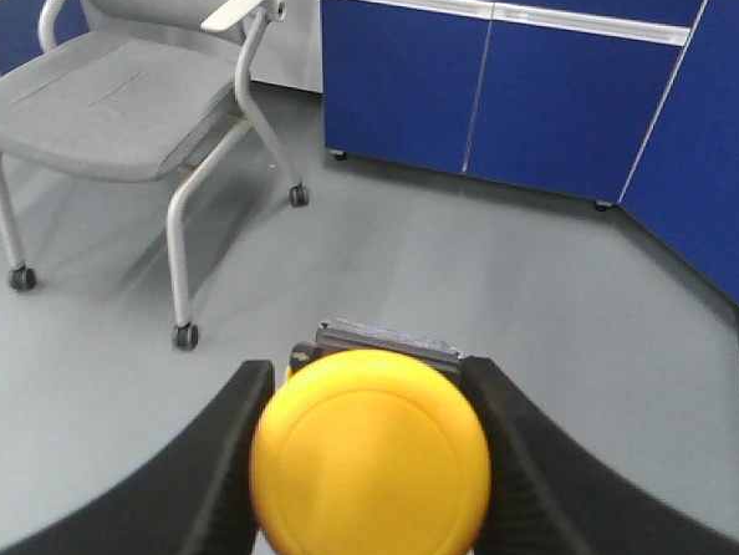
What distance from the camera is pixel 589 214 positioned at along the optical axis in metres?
1.68

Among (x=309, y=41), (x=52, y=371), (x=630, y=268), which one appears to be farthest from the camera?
(x=309, y=41)

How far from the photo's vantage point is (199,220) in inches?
64.06

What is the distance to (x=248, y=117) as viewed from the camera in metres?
1.30

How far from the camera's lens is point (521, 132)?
1.52 meters

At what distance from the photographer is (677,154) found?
1384 mm

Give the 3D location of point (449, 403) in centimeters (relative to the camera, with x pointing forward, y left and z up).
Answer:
(9.7, -1.3, -2.0)

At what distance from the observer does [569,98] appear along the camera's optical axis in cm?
141.8

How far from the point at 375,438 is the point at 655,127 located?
151.8 cm

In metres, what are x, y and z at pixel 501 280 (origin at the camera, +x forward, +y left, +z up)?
(1.506, -0.323, -0.007)

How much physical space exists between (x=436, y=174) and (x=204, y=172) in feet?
2.55

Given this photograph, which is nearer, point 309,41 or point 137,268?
point 137,268

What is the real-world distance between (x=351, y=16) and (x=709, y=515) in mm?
1251

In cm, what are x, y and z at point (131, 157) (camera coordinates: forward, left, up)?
(109.7, 42.6, 21.5)

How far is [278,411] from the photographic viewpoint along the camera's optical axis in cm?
9.6

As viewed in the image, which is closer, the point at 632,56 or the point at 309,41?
the point at 632,56

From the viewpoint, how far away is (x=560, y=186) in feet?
5.28

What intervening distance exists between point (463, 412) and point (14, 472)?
128.4cm

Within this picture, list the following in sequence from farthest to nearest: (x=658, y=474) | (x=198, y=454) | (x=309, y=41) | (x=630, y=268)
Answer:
(x=309, y=41), (x=630, y=268), (x=658, y=474), (x=198, y=454)

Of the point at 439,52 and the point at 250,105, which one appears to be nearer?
the point at 250,105

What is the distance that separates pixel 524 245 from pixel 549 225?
0.365 ft

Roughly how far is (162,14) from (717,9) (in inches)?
44.53

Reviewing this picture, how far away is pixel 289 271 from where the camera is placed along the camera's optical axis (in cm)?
150.7
